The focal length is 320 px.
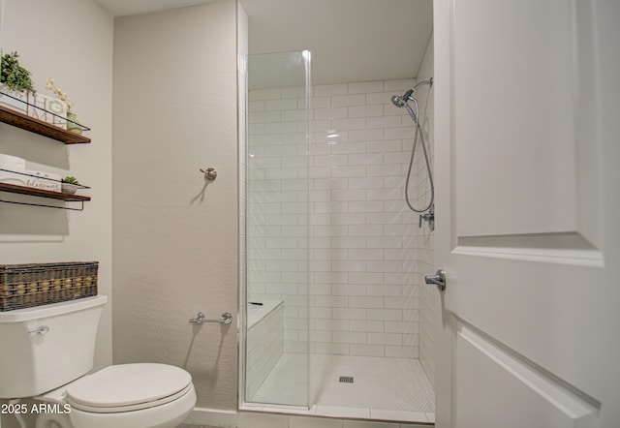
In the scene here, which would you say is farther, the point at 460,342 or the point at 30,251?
the point at 30,251

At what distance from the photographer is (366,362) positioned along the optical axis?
108 inches

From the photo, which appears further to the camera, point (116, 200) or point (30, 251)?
point (116, 200)

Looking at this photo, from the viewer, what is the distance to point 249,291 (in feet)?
6.67

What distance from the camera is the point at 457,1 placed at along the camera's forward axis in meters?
0.90

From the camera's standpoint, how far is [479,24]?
77 cm

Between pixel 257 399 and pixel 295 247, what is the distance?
3.12 feet

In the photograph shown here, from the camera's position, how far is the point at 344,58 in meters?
2.63

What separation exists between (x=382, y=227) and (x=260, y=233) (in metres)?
1.31

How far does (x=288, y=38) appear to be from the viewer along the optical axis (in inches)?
95.1

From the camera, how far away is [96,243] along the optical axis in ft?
6.47

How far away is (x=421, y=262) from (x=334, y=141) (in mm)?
1355

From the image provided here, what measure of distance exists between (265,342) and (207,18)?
7.02ft

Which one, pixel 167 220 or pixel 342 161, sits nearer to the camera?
pixel 167 220

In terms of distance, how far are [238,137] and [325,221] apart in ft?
4.33

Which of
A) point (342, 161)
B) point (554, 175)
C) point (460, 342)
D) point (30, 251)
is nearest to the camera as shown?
point (554, 175)

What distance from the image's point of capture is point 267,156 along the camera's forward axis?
2088mm

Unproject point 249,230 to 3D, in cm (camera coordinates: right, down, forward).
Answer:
(-39, 11, 204)

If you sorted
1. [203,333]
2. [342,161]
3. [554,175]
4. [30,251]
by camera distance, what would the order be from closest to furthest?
[554,175], [30,251], [203,333], [342,161]

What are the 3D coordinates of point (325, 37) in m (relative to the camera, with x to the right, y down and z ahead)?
(0.12, -1.31, 2.37)

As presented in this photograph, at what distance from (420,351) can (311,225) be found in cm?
145

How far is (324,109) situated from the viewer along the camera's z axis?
3086mm

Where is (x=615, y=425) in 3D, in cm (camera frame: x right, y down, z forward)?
(38, 26, 39)
